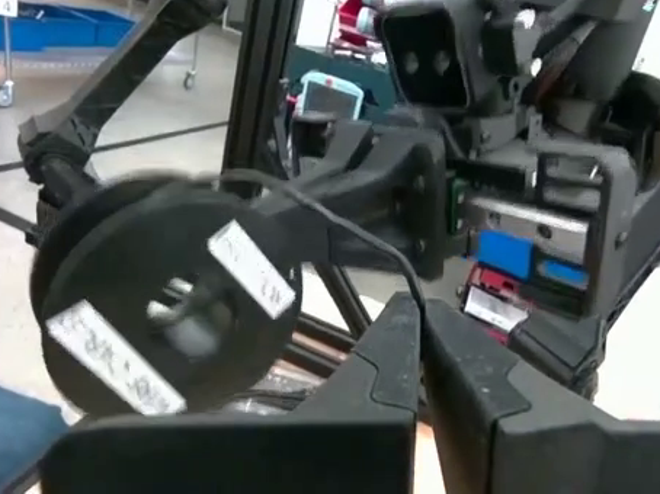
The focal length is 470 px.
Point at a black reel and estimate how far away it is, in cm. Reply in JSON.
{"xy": [167, 324], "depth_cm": 12.0}
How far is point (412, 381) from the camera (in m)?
0.066
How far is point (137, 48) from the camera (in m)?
0.614
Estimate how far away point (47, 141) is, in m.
0.520
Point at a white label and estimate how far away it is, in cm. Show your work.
Pixel: (80, 329)
Edges: (101, 380), (133, 348)
Apparent size = √((133 - 101)² + (380 - 348)²) = 45 px
Physical size ≈ 1.1 cm
Depth = focal length × physical size / apparent size = 470 × 1.1 / 45 = 11.5 cm
